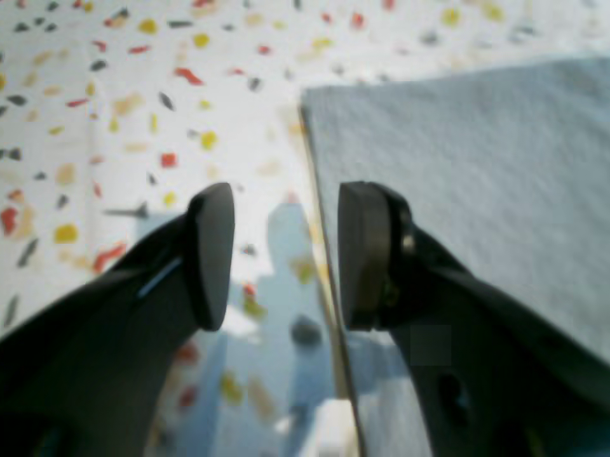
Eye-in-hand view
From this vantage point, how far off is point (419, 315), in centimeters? 8 cm, roughly.
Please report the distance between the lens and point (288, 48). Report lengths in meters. About 0.21 m from the camera.
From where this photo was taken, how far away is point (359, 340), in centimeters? Close to 16 cm.
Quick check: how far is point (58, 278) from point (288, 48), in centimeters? That's roughly 18 cm.
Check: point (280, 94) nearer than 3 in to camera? No.
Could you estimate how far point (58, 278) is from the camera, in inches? Roughly 7 in.
